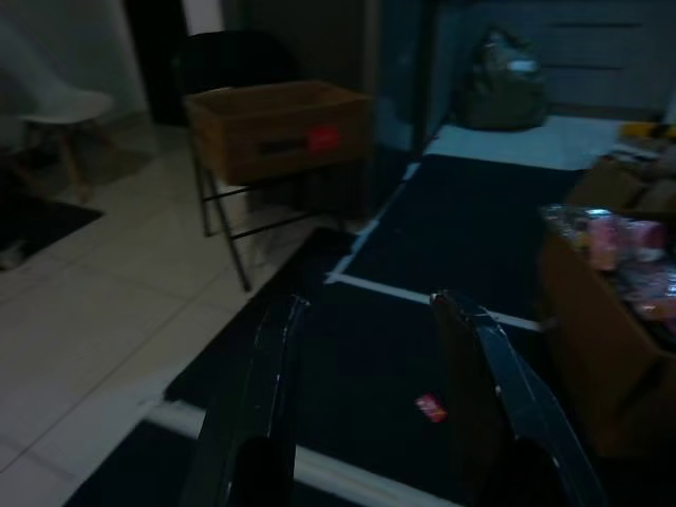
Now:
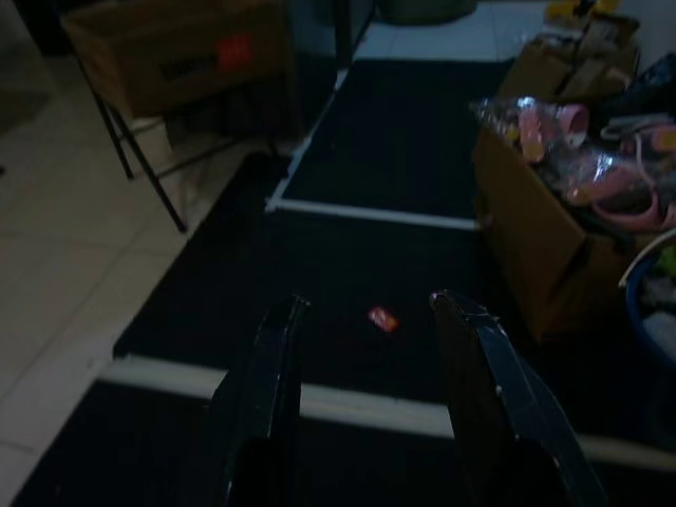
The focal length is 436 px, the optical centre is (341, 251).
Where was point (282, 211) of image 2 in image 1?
[342, 285]
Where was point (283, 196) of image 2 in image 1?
[345, 272]
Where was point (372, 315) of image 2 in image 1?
[419, 402]
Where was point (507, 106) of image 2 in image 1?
[577, 213]
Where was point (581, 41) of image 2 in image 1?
[656, 161]
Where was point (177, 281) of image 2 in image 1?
[234, 337]
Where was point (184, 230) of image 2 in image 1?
[248, 290]
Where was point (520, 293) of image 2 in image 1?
[580, 404]
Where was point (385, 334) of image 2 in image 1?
[431, 424]
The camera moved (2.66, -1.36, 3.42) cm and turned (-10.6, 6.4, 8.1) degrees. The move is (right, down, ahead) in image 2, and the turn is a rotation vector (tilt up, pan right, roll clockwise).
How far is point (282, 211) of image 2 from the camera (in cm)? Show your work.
Match in image 1: (342, 285)
Lens distortion: small
Corrected for the turn = (342, 285) rotated by (10.6, -6.4, -8.1) degrees = (292, 207)
Disparity in x = 292 - 282 = 10 px
Pixels from centre = 292 - 341 = -49 px
Depth = (focal length · move right - pixels from centre · move ahead) / disparity = (436 · 2.66 - (-49) · 3.42) / 10 = (1159.76 - (-167.58)) / 10 = 1327.34 / 10 = 132.7 cm
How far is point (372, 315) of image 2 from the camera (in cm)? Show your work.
Match in image 1: (419, 402)
Lens distortion: small
Corrected for the turn = (419, 402) rotated by (10.6, -6.4, -8.1) degrees = (381, 307)
Disparity in x = 381 - 372 = 9 px, too small to triangulate
Depth by eye ≈ 99.9 cm
